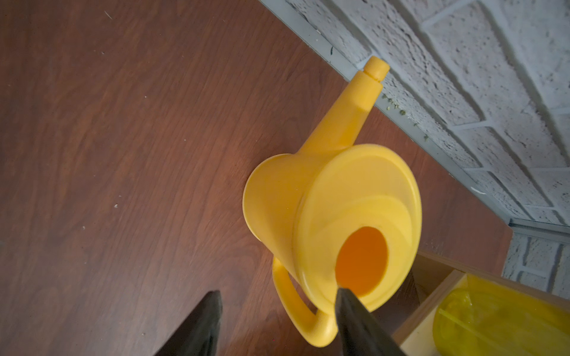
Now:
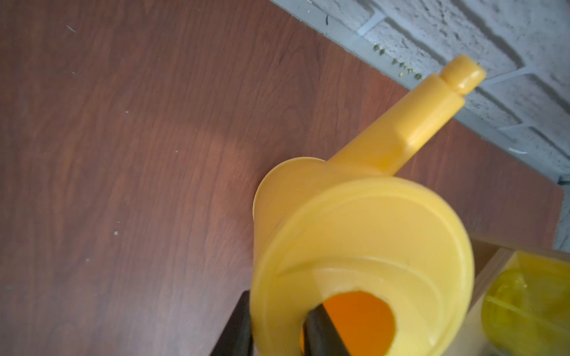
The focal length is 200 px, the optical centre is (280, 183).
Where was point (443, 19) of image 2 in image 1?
[425, 69]
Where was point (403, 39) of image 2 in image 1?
[393, 79]
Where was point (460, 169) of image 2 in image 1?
[429, 198]
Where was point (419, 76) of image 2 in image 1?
[403, 112]
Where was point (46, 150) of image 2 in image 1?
[63, 117]
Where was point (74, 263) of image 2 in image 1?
[70, 228]
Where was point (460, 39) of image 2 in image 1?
[437, 88]
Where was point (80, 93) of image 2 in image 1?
[105, 73]
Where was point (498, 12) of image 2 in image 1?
[467, 73]
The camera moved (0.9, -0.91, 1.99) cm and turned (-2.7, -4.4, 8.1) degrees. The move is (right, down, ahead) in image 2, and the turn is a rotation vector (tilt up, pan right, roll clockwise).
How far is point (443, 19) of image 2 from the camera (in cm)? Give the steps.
Match in image 1: (425, 69)
Lens distortion: small, but non-square pixels can throw off triangulation
Depth ≈ 19.9 cm
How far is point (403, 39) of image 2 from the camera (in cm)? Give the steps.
Match in image 1: (393, 79)
Lens distortion: small, but non-square pixels can throw off triangulation
Depth ≈ 23.5 cm
